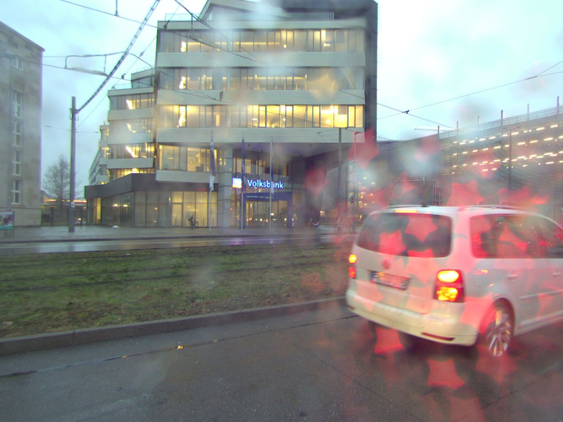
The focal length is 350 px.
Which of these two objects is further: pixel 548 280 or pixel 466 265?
pixel 548 280

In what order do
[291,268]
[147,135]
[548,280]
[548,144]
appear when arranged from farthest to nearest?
[548,144], [147,135], [291,268], [548,280]

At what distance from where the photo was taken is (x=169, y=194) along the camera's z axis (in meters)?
38.1

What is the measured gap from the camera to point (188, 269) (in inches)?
334

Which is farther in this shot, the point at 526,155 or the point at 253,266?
the point at 526,155

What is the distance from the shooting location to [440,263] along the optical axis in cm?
339

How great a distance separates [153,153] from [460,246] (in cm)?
4482

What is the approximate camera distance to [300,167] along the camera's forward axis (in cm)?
4434

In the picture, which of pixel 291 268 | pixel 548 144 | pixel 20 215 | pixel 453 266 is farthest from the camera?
pixel 548 144

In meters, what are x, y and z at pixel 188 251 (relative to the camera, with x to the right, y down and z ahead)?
(-3.45, 1.46, 13.03)

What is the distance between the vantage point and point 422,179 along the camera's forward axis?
135 ft

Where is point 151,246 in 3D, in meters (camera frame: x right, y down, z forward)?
(-5.10, 1.34, 13.79)

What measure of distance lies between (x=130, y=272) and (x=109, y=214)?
146 ft

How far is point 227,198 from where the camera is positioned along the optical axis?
36.0 m

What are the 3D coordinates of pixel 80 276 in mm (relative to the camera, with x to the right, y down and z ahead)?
(-4273, 1339, 7481)

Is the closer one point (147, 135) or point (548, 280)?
point (548, 280)

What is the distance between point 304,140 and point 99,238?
22.5 m

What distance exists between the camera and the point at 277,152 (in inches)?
1628

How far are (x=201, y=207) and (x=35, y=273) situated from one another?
30.6 m

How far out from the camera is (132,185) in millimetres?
37917

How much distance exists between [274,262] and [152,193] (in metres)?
32.1

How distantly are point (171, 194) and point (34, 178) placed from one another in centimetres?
1218

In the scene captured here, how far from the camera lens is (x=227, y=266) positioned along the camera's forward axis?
28.7 ft
